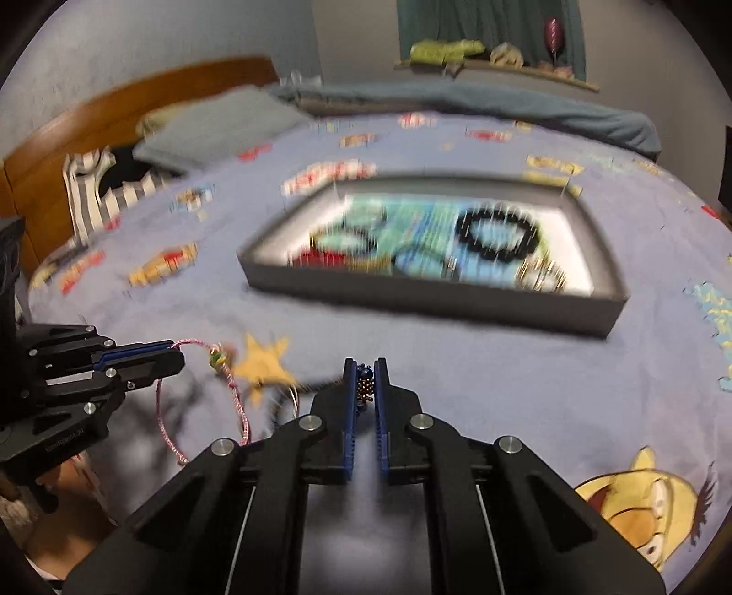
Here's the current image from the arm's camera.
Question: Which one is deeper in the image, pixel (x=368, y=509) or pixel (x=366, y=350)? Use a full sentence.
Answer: Comparing pixel (x=368, y=509) and pixel (x=366, y=350), the more distant object is pixel (x=366, y=350).

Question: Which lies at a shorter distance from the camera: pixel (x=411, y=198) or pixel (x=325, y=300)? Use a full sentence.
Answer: Comparing how far pixel (x=411, y=198) and pixel (x=325, y=300) are from the camera, the nearer is pixel (x=325, y=300).

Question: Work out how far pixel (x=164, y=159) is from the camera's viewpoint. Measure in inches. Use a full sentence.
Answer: Along the camera's viewing axis, pixel (x=164, y=159) is 26.1 inches out.

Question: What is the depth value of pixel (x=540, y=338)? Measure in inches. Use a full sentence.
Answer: As far as I can tell, pixel (x=540, y=338) is 5.6 inches from the camera.

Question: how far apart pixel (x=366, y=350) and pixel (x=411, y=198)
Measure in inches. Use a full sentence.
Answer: Measured in 3D, the distance from pixel (x=366, y=350) to pixel (x=411, y=198) is 8.8 inches.

